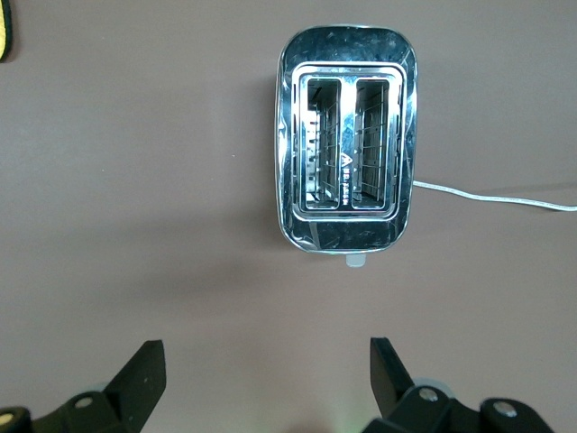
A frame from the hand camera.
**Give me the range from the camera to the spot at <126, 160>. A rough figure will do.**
About 549 mm from the camera.

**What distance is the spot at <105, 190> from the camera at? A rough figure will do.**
The spot at <105, 190> sits about 557 mm away.

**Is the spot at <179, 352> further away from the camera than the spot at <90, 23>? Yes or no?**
Yes.

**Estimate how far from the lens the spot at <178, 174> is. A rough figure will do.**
It's roughly 556 mm from the lens.

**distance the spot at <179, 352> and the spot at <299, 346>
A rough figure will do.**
It's about 211 mm.

